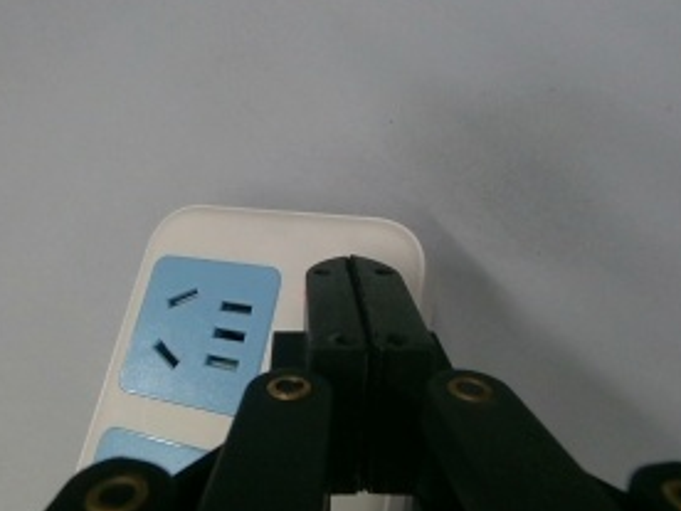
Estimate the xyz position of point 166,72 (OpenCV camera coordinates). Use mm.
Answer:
(-65, -68, 196)

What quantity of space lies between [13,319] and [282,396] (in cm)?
14.4

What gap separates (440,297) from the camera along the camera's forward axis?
0.142m

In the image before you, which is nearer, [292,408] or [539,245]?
[292,408]

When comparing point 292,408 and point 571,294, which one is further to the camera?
point 571,294

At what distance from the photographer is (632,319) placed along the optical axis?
0.424ft

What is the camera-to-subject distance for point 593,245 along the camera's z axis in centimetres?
13.7

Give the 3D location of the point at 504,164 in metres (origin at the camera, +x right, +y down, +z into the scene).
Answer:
(0.044, -0.025, 0.151)

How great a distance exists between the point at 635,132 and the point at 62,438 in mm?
179

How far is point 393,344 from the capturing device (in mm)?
78

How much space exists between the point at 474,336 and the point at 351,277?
0.055 metres

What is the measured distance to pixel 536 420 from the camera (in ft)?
0.216

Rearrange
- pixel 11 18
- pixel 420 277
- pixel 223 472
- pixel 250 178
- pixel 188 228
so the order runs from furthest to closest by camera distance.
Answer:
pixel 11 18, pixel 250 178, pixel 188 228, pixel 420 277, pixel 223 472

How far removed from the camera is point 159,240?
13.2 cm

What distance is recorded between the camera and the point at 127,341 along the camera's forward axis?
0.406ft

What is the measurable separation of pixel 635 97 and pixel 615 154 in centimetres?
1.8

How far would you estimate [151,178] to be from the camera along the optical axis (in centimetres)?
17.8

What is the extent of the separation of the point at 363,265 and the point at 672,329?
7.6 centimetres

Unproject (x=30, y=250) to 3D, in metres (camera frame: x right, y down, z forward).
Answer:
(-0.109, -0.002, 0.179)

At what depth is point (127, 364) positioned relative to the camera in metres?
0.121

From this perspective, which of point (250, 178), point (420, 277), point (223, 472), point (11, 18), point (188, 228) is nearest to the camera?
point (223, 472)

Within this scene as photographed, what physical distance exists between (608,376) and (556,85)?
81 mm
